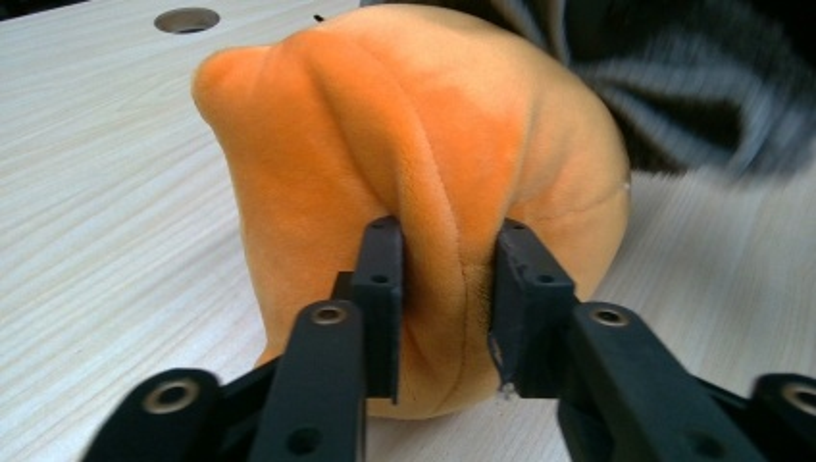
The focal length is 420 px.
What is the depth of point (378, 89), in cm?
10.7
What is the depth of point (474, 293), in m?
0.10
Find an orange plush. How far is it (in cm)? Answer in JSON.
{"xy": [403, 114], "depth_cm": 10.4}
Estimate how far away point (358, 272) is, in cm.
7.7
